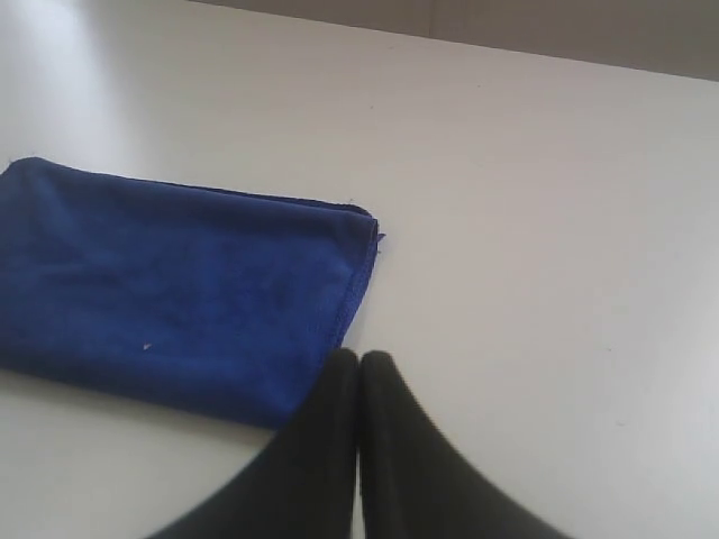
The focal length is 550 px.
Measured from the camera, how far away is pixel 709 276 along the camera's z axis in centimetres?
36.3

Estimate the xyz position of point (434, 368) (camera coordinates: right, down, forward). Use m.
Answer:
(0.044, 0.072, 0.318)

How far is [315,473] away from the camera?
72mm

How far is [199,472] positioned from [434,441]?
0.760ft

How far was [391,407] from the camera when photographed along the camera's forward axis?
0.091m

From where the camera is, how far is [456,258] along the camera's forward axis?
381 mm

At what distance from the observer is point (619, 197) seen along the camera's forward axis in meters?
0.423

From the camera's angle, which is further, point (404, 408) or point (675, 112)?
point (675, 112)

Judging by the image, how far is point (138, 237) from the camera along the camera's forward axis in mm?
387

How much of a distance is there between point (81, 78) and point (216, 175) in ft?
0.820

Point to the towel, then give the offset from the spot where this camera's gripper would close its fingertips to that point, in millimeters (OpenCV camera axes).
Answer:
(180, 286), offset (-113, -5, 233)

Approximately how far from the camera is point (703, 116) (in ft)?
1.646

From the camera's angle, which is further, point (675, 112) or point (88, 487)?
point (675, 112)

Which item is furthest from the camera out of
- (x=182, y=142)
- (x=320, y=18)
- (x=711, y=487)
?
(x=320, y=18)

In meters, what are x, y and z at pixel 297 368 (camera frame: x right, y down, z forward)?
(-0.034, 0.068, 0.304)

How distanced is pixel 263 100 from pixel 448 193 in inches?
8.82

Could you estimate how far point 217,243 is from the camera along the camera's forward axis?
1.247 feet

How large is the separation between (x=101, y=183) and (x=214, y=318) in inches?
6.61
